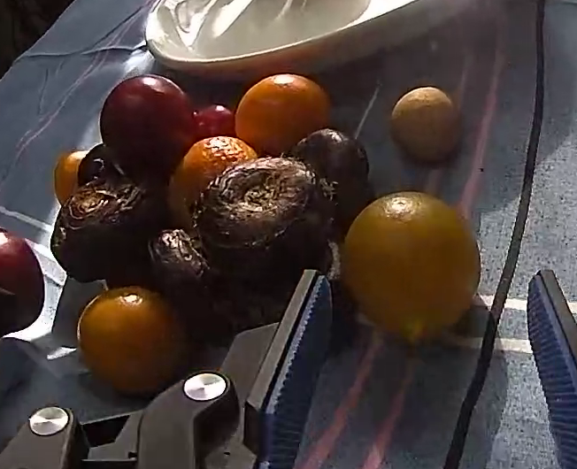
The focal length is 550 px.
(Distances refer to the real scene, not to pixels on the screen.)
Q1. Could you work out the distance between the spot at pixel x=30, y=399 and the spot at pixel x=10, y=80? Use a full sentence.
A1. The real-world distance between the spot at pixel x=30, y=399 and the spot at pixel x=10, y=80 is approximately 0.427 metres.

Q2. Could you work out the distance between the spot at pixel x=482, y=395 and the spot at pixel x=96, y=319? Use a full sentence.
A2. The real-world distance between the spot at pixel x=482, y=395 and the spot at pixel x=96, y=319 is approximately 0.115 metres.

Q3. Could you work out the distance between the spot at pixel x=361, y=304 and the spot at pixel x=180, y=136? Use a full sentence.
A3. The real-world distance between the spot at pixel x=361, y=304 and the spot at pixel x=180, y=136 is approximately 0.098 metres.

